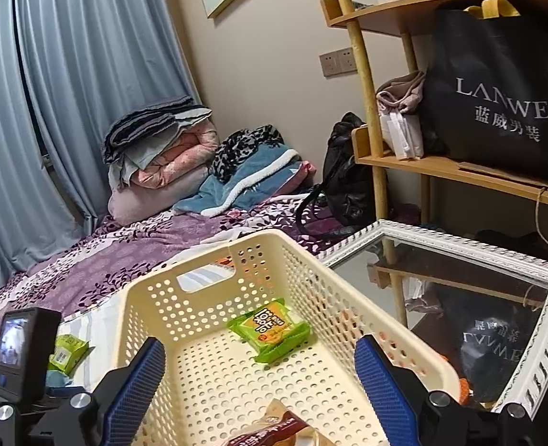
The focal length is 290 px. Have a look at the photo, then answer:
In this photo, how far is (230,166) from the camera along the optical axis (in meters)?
1.258

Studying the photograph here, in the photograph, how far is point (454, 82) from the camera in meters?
0.387

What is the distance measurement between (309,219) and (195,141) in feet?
2.625

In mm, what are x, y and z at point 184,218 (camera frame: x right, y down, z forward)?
(-384, -23, 1231)

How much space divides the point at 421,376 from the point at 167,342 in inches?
11.61

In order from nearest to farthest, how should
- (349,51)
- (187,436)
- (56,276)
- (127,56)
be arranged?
1. (187,436)
2. (349,51)
3. (56,276)
4. (127,56)

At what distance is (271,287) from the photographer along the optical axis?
14.18 inches

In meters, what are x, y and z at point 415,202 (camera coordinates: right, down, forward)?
(0.446, -0.074, 0.851)

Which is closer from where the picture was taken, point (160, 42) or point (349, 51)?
point (349, 51)

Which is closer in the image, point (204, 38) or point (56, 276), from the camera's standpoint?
point (56, 276)

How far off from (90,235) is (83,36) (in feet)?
4.004

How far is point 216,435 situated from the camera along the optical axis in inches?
8.26

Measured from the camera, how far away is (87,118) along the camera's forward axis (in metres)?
1.405

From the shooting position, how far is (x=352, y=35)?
0.501 m

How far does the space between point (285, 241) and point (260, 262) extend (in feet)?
0.175

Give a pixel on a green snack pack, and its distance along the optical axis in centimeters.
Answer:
(269, 336), 28.8 centimeters

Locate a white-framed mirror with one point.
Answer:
(476, 290)

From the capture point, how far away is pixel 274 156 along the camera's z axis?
4.151 feet

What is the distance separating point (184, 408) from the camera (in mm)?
243
